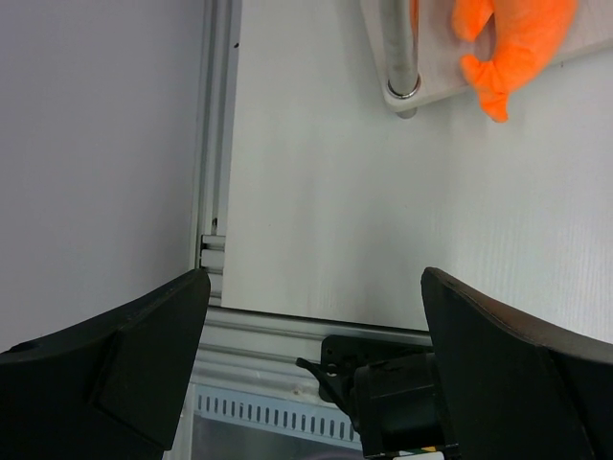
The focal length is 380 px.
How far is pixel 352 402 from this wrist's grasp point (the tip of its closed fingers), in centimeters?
17.2

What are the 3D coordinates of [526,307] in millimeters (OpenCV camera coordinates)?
(210, 75, 362)

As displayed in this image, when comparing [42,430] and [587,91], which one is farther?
[587,91]

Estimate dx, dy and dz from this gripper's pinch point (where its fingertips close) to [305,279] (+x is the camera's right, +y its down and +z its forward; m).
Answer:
(-0.008, 0.036, 0.274)

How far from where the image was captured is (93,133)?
35.5 cm

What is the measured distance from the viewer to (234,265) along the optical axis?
44.7 centimetres

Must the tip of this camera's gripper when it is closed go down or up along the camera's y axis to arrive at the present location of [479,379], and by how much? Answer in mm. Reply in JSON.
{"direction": "down", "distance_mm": 20}

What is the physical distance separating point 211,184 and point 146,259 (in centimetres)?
12.2

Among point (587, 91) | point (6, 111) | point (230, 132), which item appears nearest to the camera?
point (6, 111)

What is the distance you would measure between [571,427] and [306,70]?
1.410 ft

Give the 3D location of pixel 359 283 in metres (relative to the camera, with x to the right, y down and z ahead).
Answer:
(0.052, 0.057, 0.407)

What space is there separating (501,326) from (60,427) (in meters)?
0.093

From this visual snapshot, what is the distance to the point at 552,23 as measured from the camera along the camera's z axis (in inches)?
10.50

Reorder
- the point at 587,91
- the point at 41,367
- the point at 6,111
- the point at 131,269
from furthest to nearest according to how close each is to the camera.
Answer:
the point at 131,269 > the point at 587,91 > the point at 6,111 > the point at 41,367

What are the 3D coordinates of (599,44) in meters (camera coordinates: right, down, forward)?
(0.234, -0.152, 0.302)

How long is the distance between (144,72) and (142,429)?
410mm

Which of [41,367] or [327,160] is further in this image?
[327,160]

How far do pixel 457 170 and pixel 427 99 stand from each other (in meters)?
0.085

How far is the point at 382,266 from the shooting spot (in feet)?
1.314

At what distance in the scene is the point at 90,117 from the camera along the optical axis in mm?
350

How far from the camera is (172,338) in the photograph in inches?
4.50

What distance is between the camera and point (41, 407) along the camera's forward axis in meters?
0.062

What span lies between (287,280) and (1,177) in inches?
10.73

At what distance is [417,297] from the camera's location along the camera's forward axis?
0.390 metres

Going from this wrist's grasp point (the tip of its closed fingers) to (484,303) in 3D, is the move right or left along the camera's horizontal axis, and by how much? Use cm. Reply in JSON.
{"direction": "right", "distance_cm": 4.6}

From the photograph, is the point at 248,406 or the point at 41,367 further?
the point at 248,406

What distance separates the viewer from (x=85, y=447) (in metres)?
0.076
